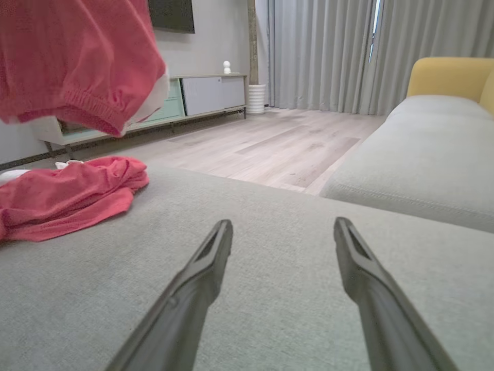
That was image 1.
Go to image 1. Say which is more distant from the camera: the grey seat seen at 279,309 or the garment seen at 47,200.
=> the garment
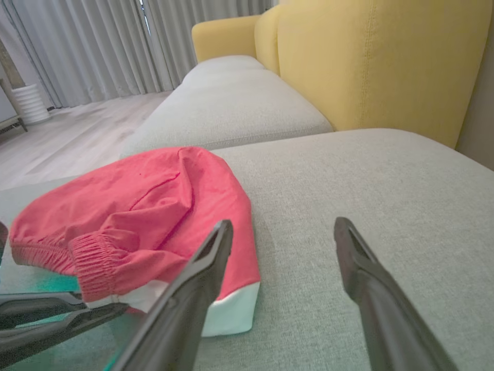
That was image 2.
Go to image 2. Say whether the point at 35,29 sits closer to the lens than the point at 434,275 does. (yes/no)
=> no
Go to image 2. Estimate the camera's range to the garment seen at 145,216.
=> 0.211 metres
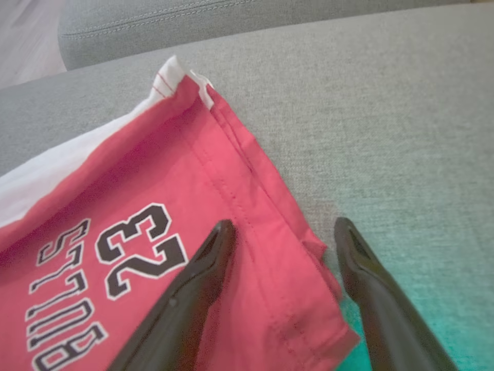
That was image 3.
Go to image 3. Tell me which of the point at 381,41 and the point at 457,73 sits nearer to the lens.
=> the point at 457,73
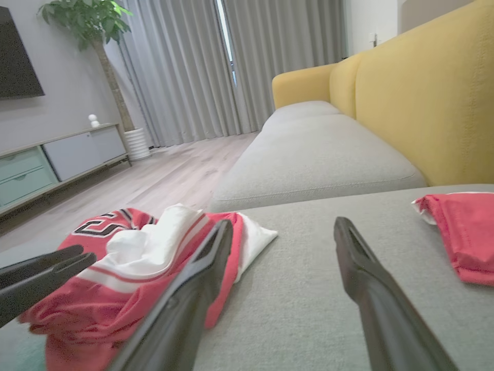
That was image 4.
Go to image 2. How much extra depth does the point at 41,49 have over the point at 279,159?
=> 2.864 metres
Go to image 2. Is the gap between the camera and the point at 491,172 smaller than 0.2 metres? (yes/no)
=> no
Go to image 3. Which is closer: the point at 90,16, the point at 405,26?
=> the point at 405,26
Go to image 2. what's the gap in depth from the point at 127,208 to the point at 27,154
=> 1.752 metres
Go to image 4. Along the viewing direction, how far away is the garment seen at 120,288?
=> 0.229 metres
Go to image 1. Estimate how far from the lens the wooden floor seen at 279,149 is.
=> 1.955 metres
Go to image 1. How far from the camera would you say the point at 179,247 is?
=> 0.291 metres
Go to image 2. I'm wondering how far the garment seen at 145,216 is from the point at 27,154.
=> 2.325 metres
